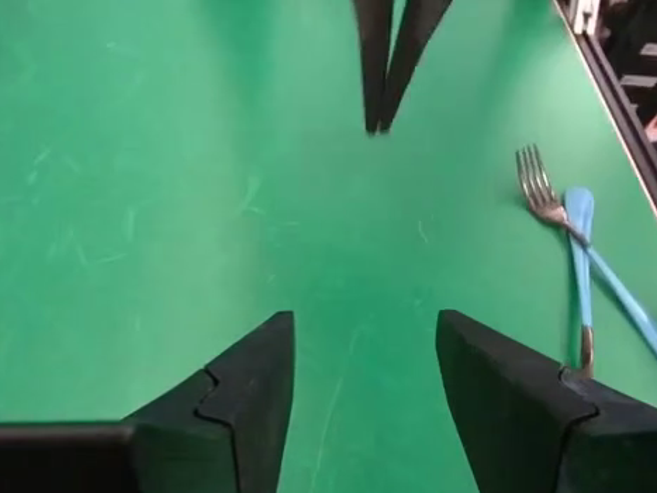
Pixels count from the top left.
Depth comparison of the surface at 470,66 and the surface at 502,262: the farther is the surface at 470,66.
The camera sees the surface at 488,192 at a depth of 303 mm.
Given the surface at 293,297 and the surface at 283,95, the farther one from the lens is the surface at 283,95.
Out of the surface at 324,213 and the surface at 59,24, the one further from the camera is the surface at 59,24.
